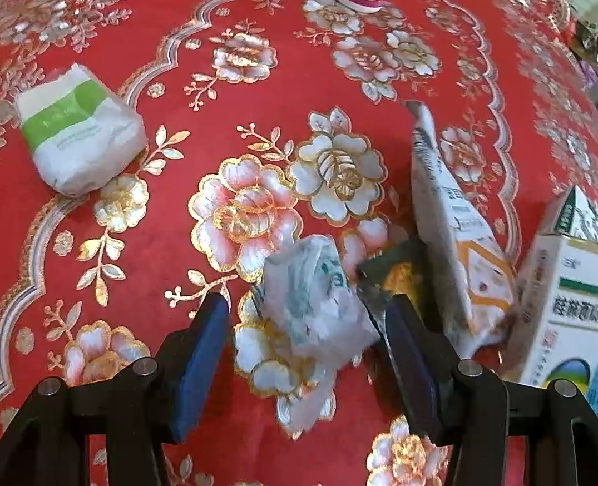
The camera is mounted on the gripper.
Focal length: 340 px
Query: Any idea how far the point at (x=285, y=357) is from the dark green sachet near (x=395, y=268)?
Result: 0.063 meters.
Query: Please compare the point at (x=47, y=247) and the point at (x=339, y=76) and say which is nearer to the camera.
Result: The point at (x=47, y=247).
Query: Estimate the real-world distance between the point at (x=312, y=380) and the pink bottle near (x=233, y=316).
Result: Not in frame.
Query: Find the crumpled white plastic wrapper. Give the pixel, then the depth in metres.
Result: (x=306, y=279), 0.124 meters
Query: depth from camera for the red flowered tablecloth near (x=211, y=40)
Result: 0.198 meters.
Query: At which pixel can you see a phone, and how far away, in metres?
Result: Phone not found.
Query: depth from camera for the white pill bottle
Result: Not in this picture.
